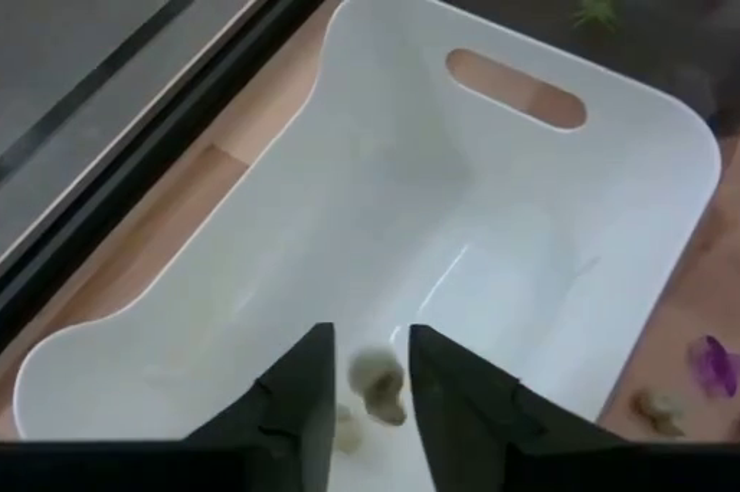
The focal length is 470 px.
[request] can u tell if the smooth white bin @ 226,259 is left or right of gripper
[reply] Left.
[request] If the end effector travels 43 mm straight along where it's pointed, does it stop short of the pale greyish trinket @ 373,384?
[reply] Yes.
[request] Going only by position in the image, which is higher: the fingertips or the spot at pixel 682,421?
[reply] The fingertips.
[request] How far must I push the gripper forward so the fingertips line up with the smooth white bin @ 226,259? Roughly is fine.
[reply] 8 cm.
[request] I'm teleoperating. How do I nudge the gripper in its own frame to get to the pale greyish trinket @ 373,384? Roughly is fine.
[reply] Right 1 cm, down 6 cm and forward 7 cm.
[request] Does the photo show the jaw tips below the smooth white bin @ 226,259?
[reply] Yes.
